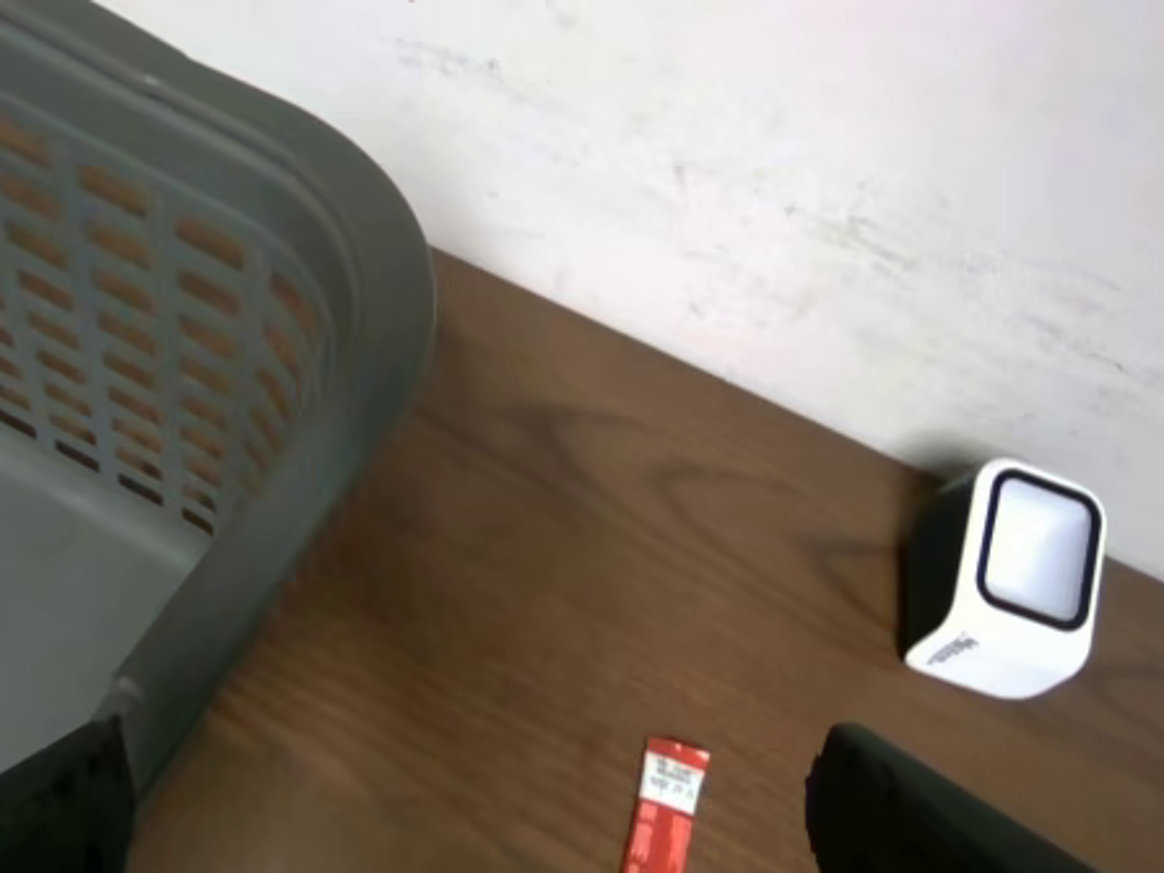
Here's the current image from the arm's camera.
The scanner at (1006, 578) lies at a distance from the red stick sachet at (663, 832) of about 24.8 cm.
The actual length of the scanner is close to 14.2 cm.
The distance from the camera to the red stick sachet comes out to 43.5 cm.
